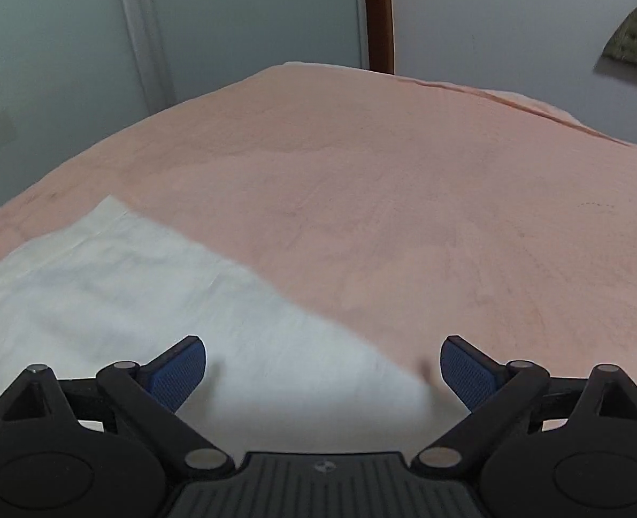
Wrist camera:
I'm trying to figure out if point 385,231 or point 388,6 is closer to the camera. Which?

point 385,231

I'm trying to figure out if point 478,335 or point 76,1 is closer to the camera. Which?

point 478,335

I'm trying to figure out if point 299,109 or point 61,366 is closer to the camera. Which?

point 61,366

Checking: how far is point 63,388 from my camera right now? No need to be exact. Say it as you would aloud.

eight centimetres

